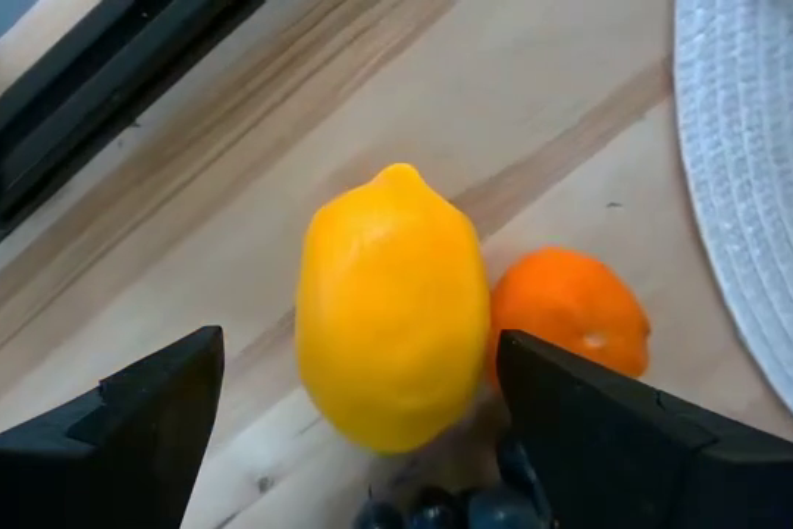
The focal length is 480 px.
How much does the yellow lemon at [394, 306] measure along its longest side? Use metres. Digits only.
0.069

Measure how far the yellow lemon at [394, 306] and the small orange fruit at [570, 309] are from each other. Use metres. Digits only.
0.047

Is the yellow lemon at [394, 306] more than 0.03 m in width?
Yes

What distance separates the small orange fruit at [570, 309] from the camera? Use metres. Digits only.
0.116

